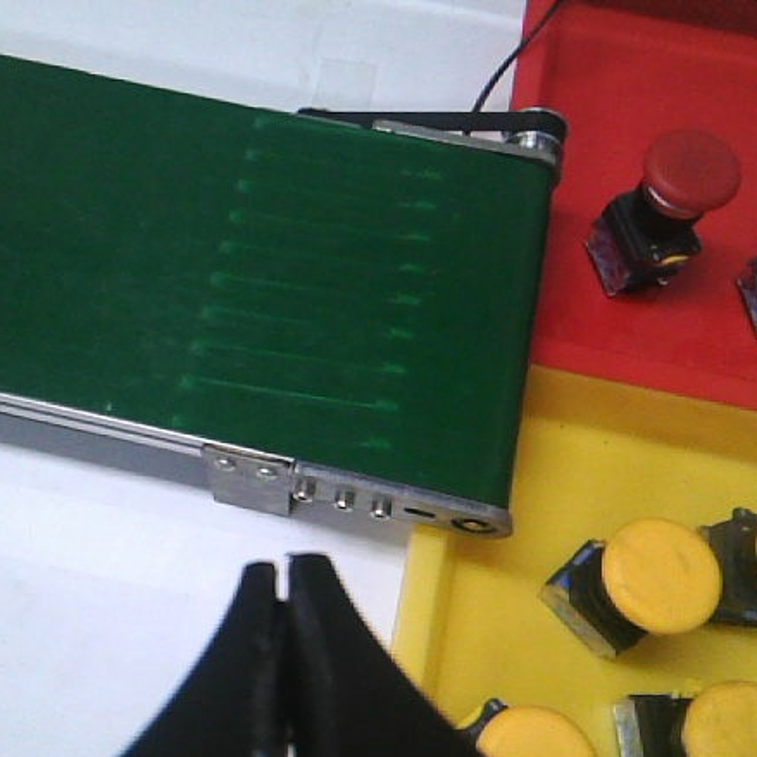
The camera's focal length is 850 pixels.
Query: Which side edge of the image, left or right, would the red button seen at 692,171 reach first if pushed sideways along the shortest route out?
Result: right
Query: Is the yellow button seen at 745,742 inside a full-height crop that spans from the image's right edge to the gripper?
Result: yes
